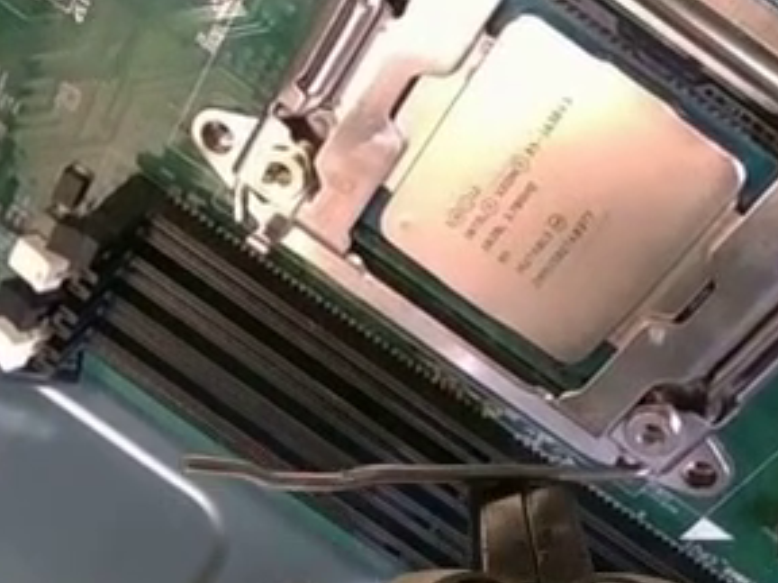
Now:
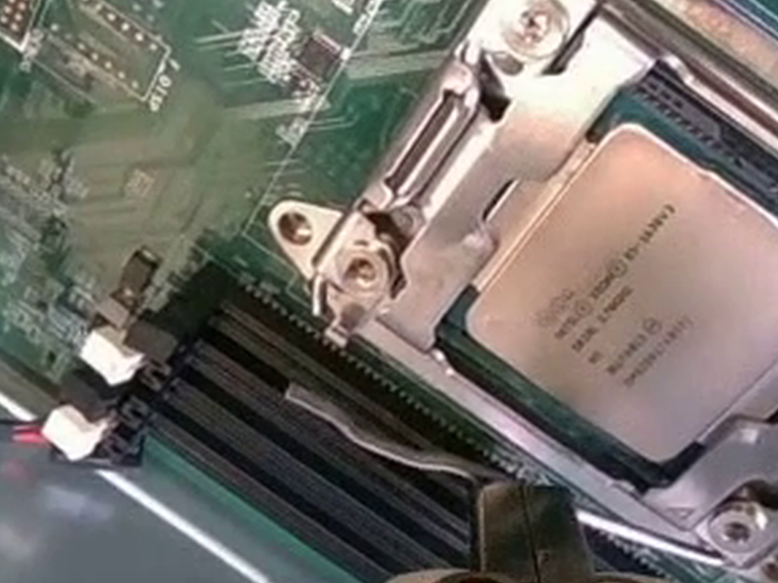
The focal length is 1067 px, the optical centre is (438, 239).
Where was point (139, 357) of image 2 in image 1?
[65, 265]
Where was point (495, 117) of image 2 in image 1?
[398, 14]
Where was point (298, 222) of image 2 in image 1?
[220, 131]
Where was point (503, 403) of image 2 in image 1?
[420, 308]
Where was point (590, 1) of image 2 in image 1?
out of view
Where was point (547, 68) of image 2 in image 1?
out of view
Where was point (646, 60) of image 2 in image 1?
out of view
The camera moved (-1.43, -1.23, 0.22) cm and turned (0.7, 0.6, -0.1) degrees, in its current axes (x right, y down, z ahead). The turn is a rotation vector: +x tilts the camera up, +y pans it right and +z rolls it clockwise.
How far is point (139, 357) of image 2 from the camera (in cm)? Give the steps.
Same point in image 1: (65, 265)
Lens distortion: small
Corrected for the turn = (65, 265) rotated by (-0.7, -0.6, 0.1) degrees = (52, 278)
Parallax in x = 52 - 139 = -87 px
Pixels from centre = 52 - 438 = -386 px
Depth = (focal length * move right - pixels from centre * move ahead) / parallax = (1067 * (-1.43) - (-386) * 0.22) / (-87) = (-1525.81 - (-84.92)) / (-87) = -1440.89 / (-87) = 16.6 cm
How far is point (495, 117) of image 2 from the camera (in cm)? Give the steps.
Same point in image 1: (398, 14)
Lens distortion: small
Corrected for the turn = (398, 14) rotated by (-0.7, -0.6, 0.1) degrees = (387, 27)
Parallax in x = 387 - 495 = -108 px
Pixels from centre = 387 - 438 = -51 px
Depth = (focal length * move right - pixels from centre * move ahead) / parallax = (1067 * (-1.43) - (-51) * 0.22) / (-108) = (-1525.81 - (-11.22)) / (-108) = -1514.59 / (-108) = 14.0 cm
